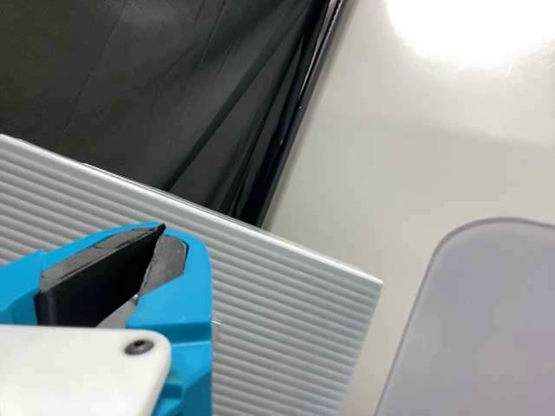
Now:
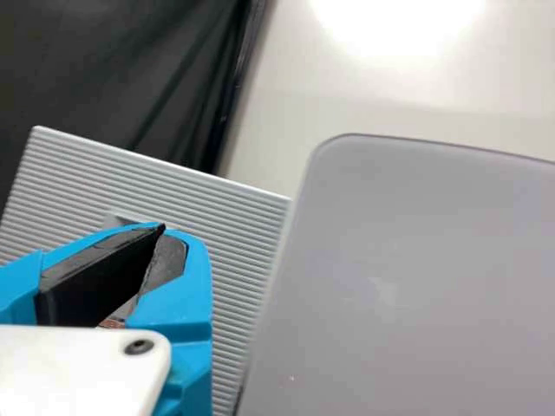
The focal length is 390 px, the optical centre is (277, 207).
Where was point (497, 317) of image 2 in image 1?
out of view
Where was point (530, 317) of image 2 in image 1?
out of view
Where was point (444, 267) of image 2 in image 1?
out of view
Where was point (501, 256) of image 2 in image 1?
out of view
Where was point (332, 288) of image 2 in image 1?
out of view
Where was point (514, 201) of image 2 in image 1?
out of view
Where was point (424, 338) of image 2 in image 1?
out of view
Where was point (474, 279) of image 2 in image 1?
out of view
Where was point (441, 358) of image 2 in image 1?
out of view
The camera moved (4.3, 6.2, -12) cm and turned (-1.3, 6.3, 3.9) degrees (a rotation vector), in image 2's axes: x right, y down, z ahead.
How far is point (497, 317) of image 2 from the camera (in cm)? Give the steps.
Match in image 1: out of view, so can't triangulate
Depth ≈ 28.2 cm
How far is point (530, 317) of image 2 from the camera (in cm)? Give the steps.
Match in image 1: out of view, so can't triangulate
Depth ≈ 27.5 cm
